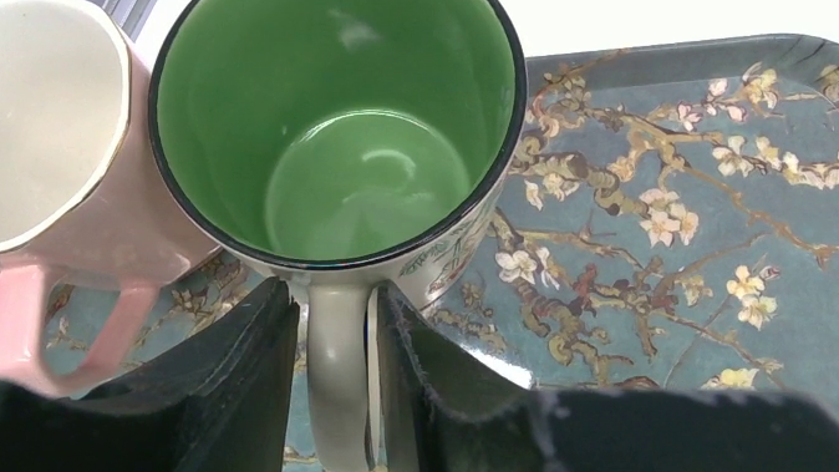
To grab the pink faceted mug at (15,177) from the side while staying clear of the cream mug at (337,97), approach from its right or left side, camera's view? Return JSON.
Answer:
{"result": "left"}
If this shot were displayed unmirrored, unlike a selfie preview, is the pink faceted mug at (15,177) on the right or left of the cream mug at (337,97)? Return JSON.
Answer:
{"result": "left"}
